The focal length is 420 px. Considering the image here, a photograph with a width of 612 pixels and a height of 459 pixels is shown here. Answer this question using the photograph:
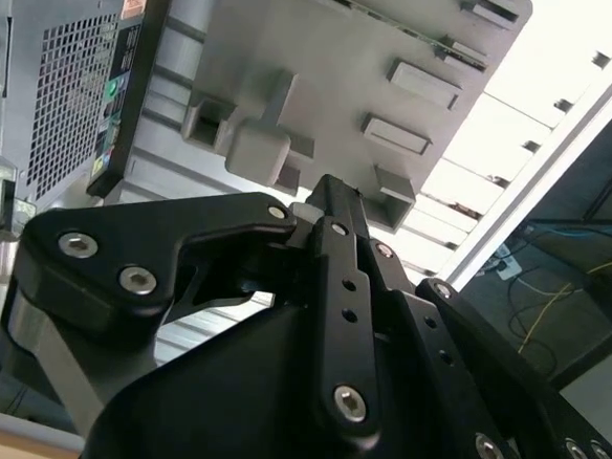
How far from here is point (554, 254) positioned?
134.4cm

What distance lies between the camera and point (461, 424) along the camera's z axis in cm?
7.1

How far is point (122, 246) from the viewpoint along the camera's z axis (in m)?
0.08

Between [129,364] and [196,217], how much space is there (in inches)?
1.48

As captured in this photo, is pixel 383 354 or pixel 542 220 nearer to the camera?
pixel 383 354

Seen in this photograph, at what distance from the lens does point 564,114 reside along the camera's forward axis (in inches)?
13.53

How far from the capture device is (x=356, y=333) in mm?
83

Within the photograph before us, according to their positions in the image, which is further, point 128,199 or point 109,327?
point 128,199

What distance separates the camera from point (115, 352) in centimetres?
7.3

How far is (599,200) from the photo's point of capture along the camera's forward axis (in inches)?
48.89

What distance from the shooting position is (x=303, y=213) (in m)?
0.14

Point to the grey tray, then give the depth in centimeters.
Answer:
(319,67), 32.3 centimeters

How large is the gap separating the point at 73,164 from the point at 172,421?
28.3 centimetres

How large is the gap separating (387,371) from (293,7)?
289mm

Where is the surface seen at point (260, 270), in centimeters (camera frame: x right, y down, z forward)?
(-1.3, 1.2, 11.7)

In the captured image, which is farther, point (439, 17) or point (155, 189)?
point (155, 189)

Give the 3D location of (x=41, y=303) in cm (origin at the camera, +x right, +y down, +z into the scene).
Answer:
(-4.7, 1.3, 7.3)

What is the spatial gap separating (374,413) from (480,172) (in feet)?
1.15
